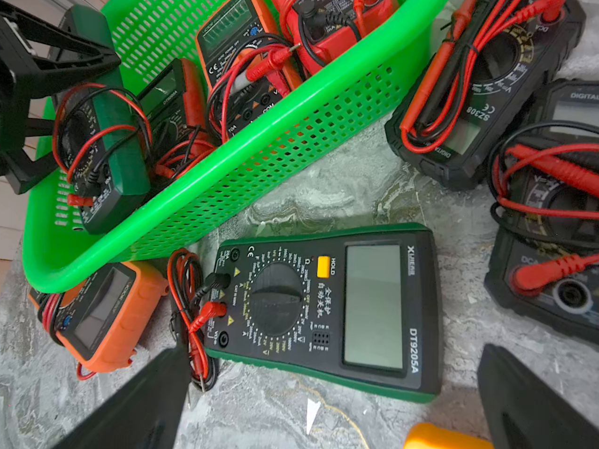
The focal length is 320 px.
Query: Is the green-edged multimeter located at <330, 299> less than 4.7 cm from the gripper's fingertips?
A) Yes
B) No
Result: B)
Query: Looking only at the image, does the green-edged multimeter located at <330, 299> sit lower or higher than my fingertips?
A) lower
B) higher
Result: B)
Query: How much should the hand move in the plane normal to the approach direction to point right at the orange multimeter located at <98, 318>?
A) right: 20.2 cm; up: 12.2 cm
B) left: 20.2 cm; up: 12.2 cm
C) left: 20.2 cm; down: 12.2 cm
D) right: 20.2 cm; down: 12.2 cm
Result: C)
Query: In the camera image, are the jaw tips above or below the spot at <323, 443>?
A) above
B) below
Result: A)
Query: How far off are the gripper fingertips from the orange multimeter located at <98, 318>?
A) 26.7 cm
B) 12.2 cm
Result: A)
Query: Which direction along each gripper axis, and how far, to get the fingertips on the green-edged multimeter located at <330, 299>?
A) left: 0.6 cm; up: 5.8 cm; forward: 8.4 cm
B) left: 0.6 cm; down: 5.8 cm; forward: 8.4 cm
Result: B)
